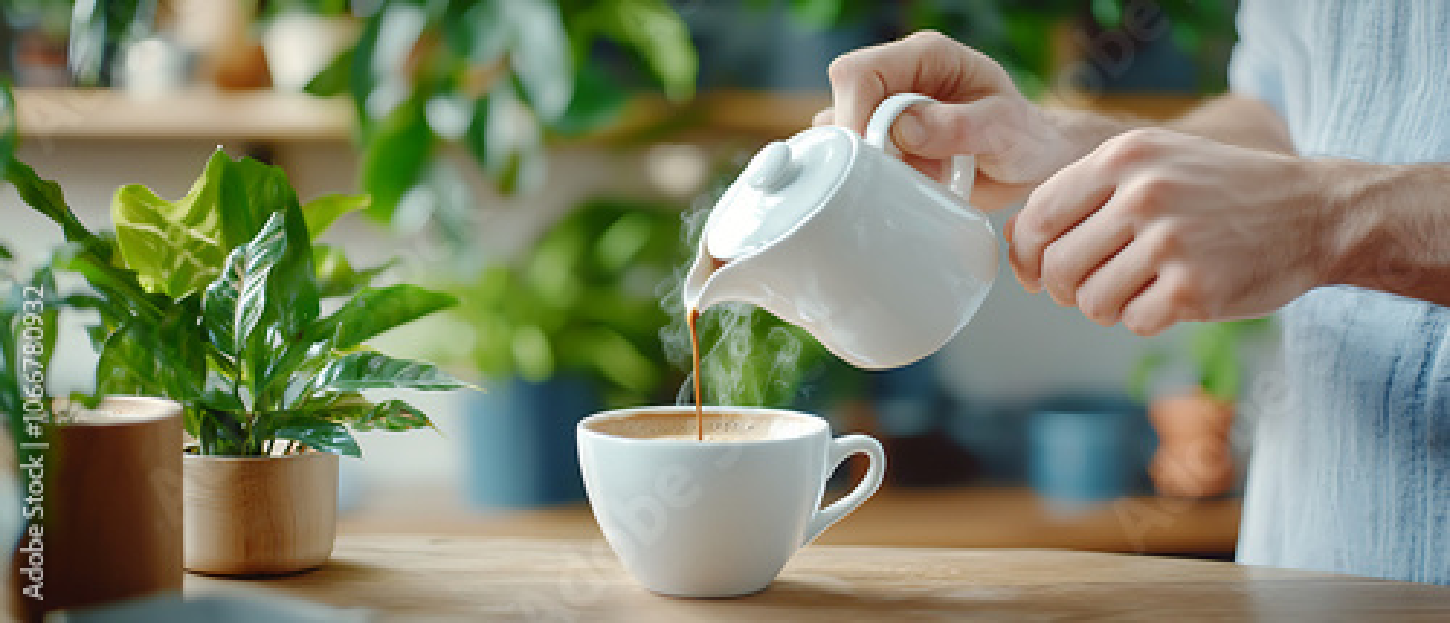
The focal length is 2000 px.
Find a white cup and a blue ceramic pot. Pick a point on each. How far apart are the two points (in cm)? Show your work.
White cup: at (714, 491), depth: about 85.0 cm
Blue ceramic pot: at (526, 441), depth: about 163.3 cm
Offset across the image: about 16.1 cm
Depth offset = 163.3 - 85.0 = 78.3 cm
Total distance = sqrt(offset across the image^2 + depth offset^2) = sqrt(16.1^2 + 78.3^2) = 79.9 cm
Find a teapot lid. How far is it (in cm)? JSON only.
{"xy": [778, 192], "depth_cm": 84.4}
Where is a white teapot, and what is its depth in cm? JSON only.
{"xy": [848, 244], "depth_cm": 83.4}
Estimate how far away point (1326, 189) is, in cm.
86.2
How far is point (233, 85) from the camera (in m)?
1.610
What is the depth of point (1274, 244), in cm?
84.8
